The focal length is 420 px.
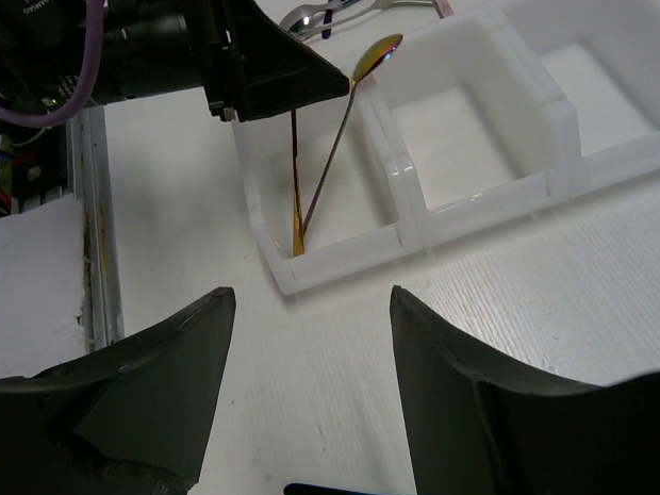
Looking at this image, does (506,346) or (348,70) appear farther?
(348,70)

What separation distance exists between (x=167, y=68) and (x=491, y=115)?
0.286 metres

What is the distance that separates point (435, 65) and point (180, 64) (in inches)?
9.58

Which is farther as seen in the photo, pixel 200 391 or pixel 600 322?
pixel 600 322

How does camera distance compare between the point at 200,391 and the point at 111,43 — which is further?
the point at 111,43

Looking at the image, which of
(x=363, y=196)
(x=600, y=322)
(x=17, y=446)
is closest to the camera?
(x=17, y=446)

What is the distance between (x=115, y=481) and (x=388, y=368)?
27.5 cm

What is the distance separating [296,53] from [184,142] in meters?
0.251

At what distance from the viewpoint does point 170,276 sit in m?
0.412

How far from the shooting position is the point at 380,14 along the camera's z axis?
19.83 inches

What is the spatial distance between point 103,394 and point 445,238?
301 millimetres

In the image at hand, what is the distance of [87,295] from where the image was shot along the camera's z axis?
1.391 feet

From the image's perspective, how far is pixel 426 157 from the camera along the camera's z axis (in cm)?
40.2

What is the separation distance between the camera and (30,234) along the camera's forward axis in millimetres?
474

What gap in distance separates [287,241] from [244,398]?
0.143 meters

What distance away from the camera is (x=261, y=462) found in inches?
12.55

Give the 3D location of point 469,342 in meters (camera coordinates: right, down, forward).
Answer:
(0.032, 0.022, 0.095)

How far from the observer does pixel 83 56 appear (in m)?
0.241

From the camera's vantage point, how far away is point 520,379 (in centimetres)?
7.1

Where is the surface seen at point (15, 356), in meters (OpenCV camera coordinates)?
(-0.312, 0.108, 0.407)

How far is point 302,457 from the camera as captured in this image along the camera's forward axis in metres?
0.314

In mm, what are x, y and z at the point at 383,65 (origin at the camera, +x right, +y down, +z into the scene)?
(49, -166, 381)

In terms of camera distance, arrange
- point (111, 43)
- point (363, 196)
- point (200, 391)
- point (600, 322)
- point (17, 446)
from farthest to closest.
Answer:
point (363, 196) > point (600, 322) > point (111, 43) > point (200, 391) > point (17, 446)
